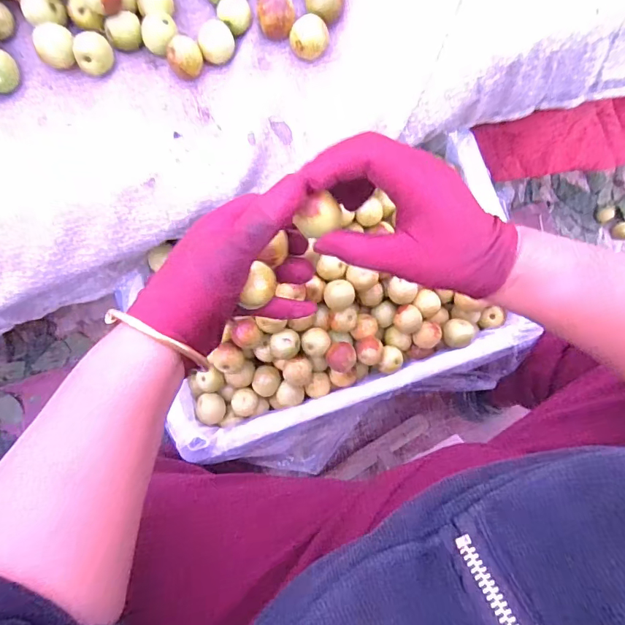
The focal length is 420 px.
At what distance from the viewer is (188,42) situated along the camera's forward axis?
13.86 inches

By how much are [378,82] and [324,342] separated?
9.84 inches

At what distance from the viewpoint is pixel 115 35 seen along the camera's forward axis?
359mm

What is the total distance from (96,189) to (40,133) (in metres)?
0.080

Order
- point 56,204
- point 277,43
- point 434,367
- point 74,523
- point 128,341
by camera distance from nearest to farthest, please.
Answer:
point 74,523
point 128,341
point 56,204
point 277,43
point 434,367

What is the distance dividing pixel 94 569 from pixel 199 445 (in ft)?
0.791

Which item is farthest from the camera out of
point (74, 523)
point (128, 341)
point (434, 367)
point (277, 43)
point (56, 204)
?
point (434, 367)

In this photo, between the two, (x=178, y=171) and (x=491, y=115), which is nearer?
(x=178, y=171)

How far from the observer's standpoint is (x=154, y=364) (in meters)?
0.222

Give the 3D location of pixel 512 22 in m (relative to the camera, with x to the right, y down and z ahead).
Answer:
(0.175, -0.254, 0.372)

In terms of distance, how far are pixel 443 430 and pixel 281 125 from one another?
1.752ft

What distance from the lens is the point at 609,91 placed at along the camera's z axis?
452 millimetres

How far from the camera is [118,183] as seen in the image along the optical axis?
0.344 metres

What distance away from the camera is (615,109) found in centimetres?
53.6

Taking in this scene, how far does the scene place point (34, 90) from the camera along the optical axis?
1.211ft

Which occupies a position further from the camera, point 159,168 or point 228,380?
point 228,380

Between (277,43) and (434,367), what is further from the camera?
(434,367)

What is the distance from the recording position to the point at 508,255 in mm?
253

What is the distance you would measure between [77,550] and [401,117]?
15.52 inches

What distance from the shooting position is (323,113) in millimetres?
383

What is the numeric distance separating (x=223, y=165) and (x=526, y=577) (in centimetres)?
33.8

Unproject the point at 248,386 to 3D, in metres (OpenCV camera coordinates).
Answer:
(-0.070, 0.081, 0.467)

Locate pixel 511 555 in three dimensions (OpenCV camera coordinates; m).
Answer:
(0.076, 0.092, 0.162)
